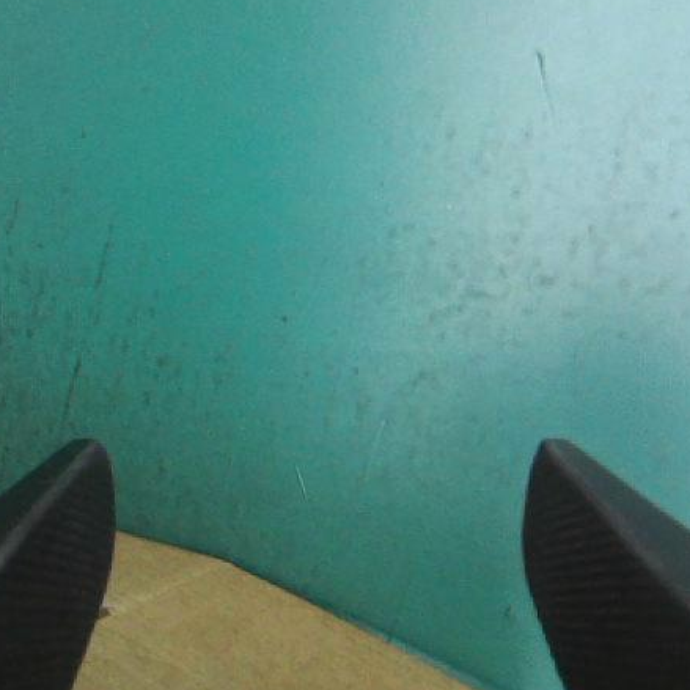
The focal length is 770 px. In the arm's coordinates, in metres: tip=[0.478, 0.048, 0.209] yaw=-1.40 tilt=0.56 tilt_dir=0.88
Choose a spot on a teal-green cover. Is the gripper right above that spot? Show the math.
Teal-green cover: pixel (319, 228)
Spot straight below the gripper: (465, 418)
Offset right in the image ~ -0.049 m
Offset up in the image ~ 0.060 m
Image right, in the arm's axes = (cos(yaw), sin(yaw)) = (cos(-1.40), sin(-1.40)) = (0.170, -0.985)
Image up, in the arm's axes = (-sin(yaw), cos(yaw)) = (0.985, 0.170)
Move = offset right * image right + offset up * image up = -0.049 * (0.170, -0.985) + 0.060 * (0.985, 0.170) = (0.051, 0.058) m
Target = tip + move = (0.478, 0.048) + (0.051, 0.058) = (0.529, 0.106) m
Length of the move = sqrt(0.051**2 + 0.058**2) = 0.077 m
Lined up (within 0.02 m)? 0.077 >= 0.02, so no
